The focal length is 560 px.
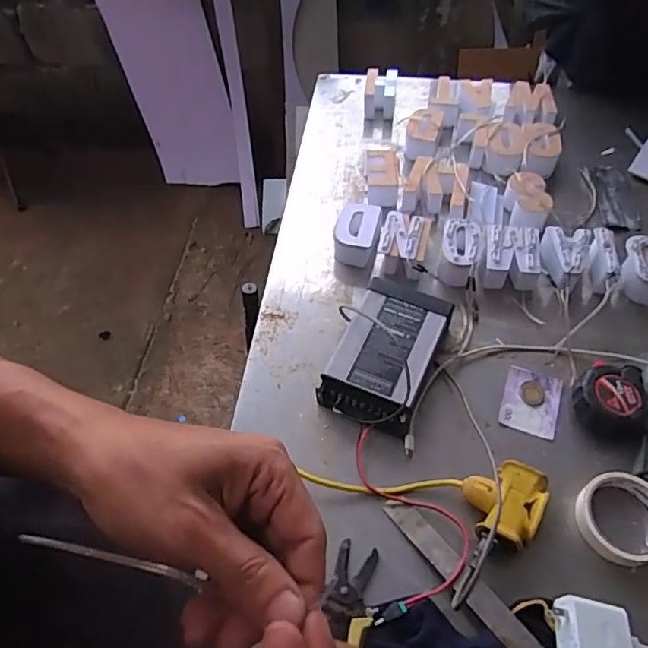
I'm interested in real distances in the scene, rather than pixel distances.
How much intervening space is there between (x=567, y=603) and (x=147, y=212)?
6.282 feet

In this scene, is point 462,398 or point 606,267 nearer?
point 462,398

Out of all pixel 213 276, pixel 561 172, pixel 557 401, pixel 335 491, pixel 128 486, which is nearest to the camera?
pixel 128 486

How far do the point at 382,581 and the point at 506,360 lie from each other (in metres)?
0.314

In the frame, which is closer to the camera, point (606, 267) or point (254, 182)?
point (606, 267)

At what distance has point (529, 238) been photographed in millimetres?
762

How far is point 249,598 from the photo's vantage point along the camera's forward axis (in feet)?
0.751

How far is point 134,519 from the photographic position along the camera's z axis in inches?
9.08

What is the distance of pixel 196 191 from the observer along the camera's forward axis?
2.046 meters

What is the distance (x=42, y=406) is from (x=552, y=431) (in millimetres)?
566

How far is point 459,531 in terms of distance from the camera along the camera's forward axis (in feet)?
1.906

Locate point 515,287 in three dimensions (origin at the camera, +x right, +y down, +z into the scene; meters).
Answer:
(0.266, -0.051, 0.767)

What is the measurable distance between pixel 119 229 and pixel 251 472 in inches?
78.13

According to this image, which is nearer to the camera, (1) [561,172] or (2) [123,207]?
(1) [561,172]

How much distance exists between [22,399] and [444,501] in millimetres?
462

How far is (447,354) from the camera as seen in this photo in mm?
703

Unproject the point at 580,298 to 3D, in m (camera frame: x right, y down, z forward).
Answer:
(0.345, -0.034, 0.742)

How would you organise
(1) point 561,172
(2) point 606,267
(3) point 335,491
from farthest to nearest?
(1) point 561,172 → (2) point 606,267 → (3) point 335,491

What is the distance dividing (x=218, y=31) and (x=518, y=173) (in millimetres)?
1262

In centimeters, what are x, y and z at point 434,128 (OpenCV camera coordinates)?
(18.5, -32.5, 92.1)

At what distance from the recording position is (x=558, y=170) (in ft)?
3.035

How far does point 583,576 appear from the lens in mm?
551

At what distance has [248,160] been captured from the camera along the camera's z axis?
76.85 inches
